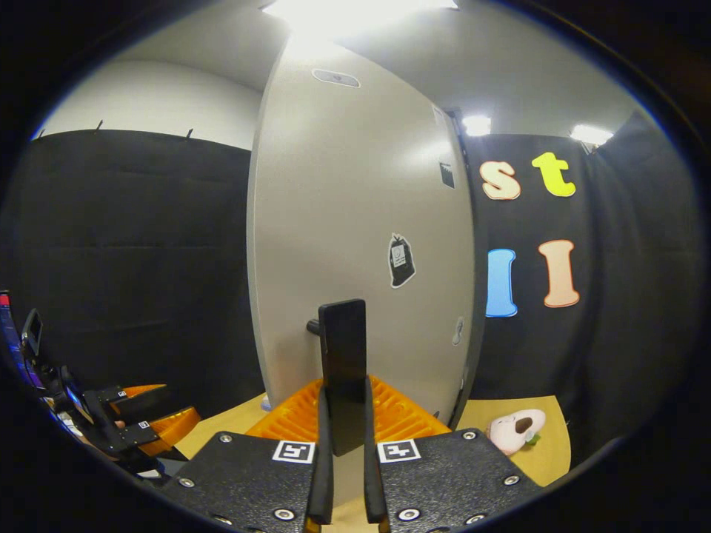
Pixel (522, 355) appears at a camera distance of 61.5 cm.
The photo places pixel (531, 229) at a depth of 64.3 cm.
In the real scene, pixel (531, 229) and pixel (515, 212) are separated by 8.8 cm, point to point.
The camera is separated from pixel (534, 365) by 59.0 cm.
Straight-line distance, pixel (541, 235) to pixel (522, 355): 47.4 cm.
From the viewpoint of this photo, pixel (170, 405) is 56.6 cm away.
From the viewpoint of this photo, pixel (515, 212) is 66.5 cm away.
